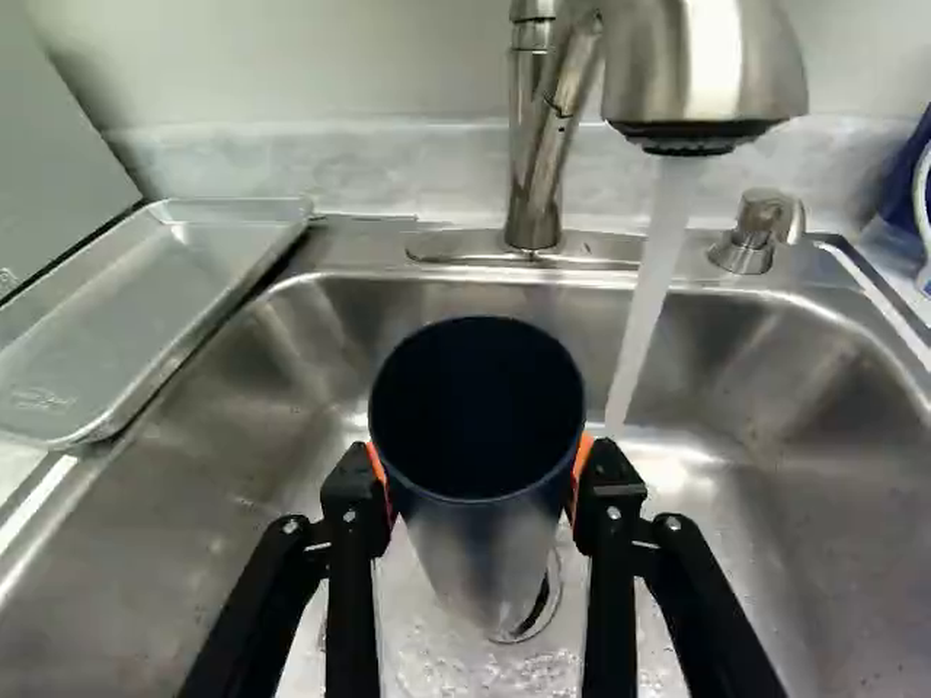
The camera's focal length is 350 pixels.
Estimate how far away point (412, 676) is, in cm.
30.6
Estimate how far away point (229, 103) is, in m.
0.386
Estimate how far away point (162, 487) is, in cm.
25.8
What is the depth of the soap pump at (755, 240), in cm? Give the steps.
True size: about 7.4 cm
Edges: (736, 273), (785, 194)
Size in the image = sqrt((785 - 736)^2 + (273 - 194)^2) = 93 px
Distance from the camera = focal length * true size / size in the image = 350 * 7.4 / 93 = 27.8 cm
